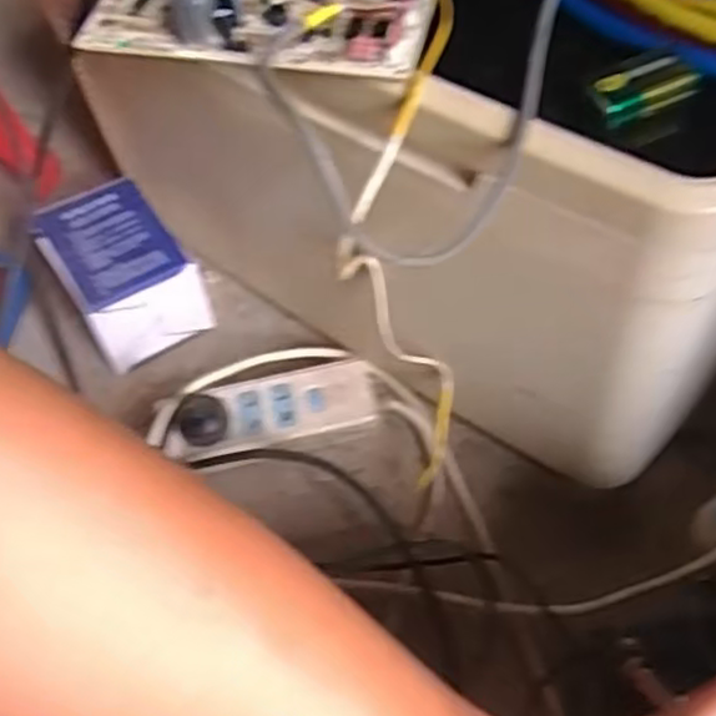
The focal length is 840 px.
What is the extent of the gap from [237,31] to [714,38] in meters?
0.224

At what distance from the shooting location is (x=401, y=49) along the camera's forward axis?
0.382 m

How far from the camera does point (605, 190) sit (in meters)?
0.349

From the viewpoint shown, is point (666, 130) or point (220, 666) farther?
point (666, 130)

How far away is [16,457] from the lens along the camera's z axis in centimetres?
19.5

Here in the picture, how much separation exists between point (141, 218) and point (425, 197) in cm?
30.5

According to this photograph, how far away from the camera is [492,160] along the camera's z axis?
37.9 centimetres

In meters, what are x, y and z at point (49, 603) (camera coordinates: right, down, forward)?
(-0.071, 0.056, 0.200)

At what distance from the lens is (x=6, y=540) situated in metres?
0.194

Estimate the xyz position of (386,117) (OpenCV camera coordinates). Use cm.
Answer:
(1.4, -11.8, 40.6)

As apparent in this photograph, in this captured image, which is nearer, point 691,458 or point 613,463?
point 613,463

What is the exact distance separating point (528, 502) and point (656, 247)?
0.936 ft

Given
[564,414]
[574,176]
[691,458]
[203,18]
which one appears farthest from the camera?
[691,458]

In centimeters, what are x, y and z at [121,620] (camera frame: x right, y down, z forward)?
(-5.6, 6.2, 20.6)

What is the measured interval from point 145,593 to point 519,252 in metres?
0.259

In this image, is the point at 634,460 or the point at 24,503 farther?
the point at 634,460

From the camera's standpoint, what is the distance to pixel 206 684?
21.4cm

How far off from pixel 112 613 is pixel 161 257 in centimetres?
45.3

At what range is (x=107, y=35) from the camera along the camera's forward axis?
1.356 ft

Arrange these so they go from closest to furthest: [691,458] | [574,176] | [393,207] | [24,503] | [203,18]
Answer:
[24,503] → [574,176] → [203,18] → [393,207] → [691,458]

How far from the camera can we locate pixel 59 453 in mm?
203

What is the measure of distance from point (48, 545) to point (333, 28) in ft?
0.948

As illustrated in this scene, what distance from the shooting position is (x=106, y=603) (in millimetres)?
204
